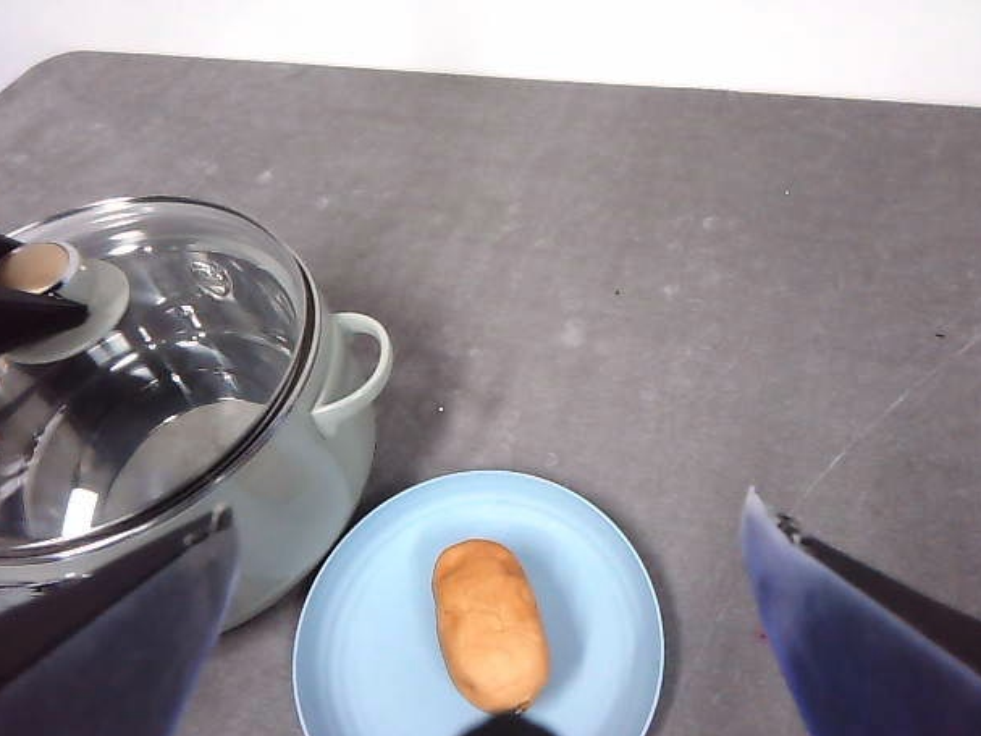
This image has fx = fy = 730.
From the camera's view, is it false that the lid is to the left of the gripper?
no
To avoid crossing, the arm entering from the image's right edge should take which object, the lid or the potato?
the potato
